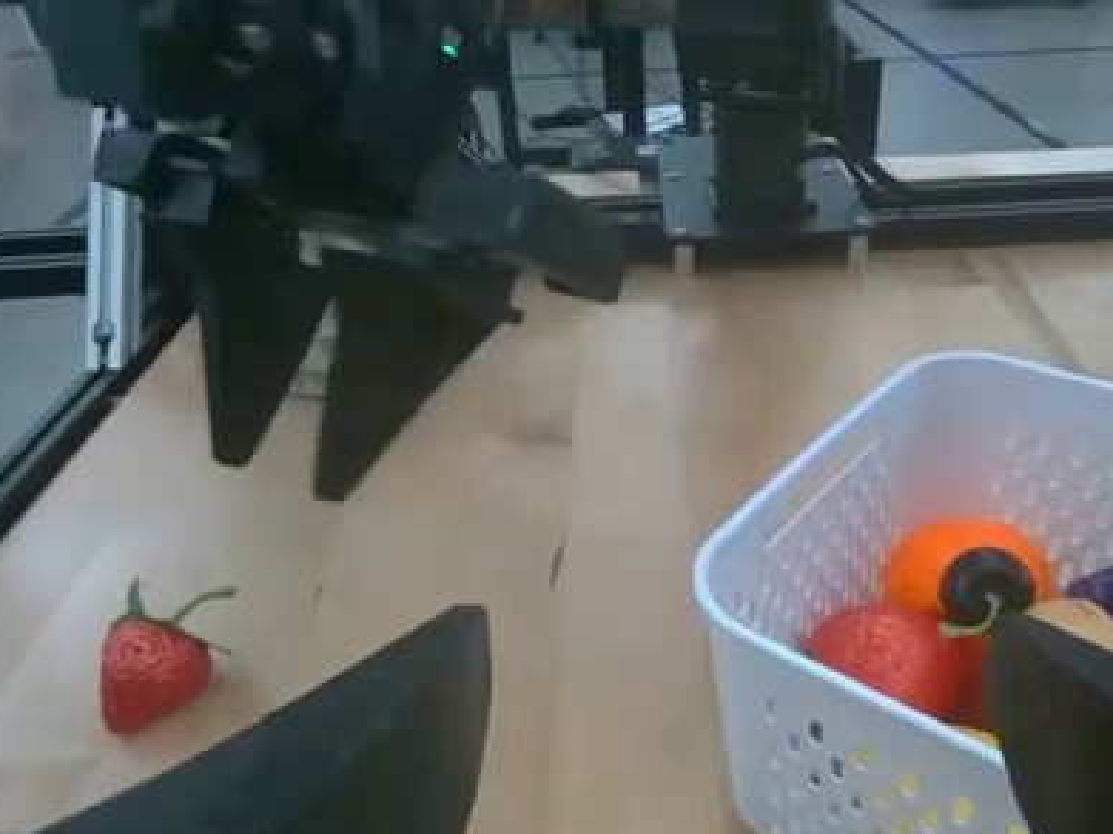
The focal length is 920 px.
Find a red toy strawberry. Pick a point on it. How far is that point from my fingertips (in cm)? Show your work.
Where the fingertips would meet: at (749, 662), depth ≈ 10.9 cm
Red toy strawberry: at (155, 656), depth ≈ 28.4 cm
Ahead = object depth − fingertip depth = 28.4 − 10.9 = 17.5 cm
Right of the fingertips ≈ -16.7 cm
Down from the fingertips ≈ 2.8 cm
Total distance = √(ahead² + right² + down²) = √(17.5² + (-16.7)² + 2.8²) = 24.4 cm
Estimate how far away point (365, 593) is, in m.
0.343
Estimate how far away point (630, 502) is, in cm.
38.3
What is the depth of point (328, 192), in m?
0.252
